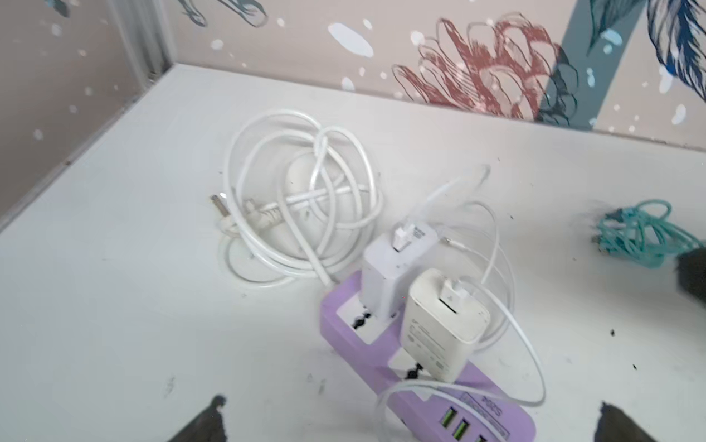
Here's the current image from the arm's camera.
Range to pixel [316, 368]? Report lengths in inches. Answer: About 11.0 inches.
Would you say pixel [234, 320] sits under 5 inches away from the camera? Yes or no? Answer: No.
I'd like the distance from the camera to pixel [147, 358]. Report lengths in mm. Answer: About 285 millimeters.
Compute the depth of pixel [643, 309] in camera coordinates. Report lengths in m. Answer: About 0.305 meters.
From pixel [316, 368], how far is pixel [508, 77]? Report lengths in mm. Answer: About 436 millimeters.
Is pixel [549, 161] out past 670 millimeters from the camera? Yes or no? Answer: No.
